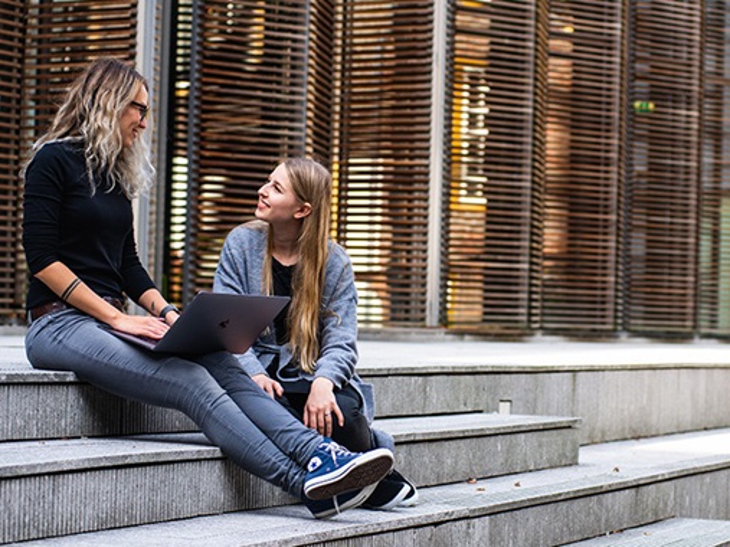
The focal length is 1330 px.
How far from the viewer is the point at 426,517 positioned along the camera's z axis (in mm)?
4251

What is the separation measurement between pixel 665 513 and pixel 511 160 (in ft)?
21.4

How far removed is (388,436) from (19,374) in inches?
48.7

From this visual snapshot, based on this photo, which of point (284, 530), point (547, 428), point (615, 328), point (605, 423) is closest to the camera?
point (284, 530)

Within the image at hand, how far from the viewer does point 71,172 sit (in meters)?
4.31

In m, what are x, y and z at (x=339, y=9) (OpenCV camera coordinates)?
(-0.23, -2.31, 11.62)

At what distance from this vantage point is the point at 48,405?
13.4ft

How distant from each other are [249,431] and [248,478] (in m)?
0.28

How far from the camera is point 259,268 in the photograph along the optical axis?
4532mm

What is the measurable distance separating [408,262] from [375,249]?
326 millimetres

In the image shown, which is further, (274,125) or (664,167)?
(664,167)

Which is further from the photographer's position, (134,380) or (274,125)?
(274,125)

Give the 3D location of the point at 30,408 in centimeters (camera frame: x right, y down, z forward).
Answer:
(-101, 41, 405)

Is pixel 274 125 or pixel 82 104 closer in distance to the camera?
pixel 82 104

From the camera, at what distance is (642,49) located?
1454cm

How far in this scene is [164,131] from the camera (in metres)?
9.89

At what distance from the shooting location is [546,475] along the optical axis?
18.5 ft

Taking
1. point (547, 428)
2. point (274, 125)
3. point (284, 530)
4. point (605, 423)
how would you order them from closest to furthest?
point (284, 530) < point (547, 428) < point (605, 423) < point (274, 125)

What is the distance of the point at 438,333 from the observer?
1167 cm

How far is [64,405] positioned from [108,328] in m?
0.28

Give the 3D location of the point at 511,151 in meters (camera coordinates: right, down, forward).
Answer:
(1.36, -1.12, 12.23)

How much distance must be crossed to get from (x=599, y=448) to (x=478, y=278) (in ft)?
16.2

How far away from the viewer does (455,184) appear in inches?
469
